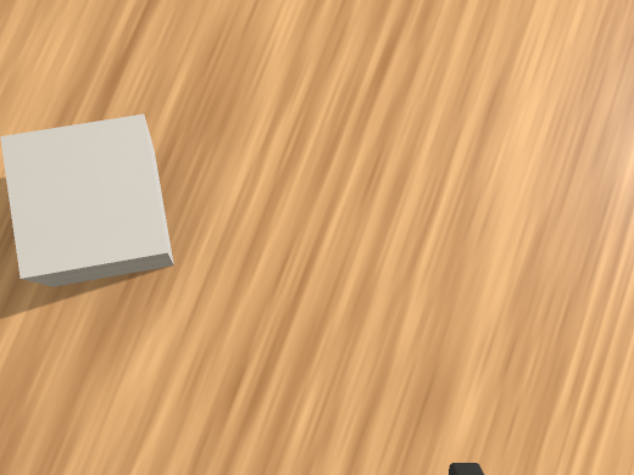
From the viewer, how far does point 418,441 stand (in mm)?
273

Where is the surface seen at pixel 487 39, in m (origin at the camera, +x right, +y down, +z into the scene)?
(0.072, -0.084, 0.299)

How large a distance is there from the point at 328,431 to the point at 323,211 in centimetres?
8.6

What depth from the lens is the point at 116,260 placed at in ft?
0.709

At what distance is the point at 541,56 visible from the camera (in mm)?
302

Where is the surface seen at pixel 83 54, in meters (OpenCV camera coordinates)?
(-0.095, -0.075, 0.270)

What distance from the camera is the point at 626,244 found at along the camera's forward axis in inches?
11.70

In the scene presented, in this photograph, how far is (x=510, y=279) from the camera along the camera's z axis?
287 mm

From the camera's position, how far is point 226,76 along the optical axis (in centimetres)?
27.9

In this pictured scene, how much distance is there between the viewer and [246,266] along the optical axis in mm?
270

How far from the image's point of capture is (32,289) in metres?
0.256

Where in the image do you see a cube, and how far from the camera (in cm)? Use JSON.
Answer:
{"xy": [85, 201], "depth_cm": 21.7}

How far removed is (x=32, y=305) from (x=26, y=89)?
0.087m
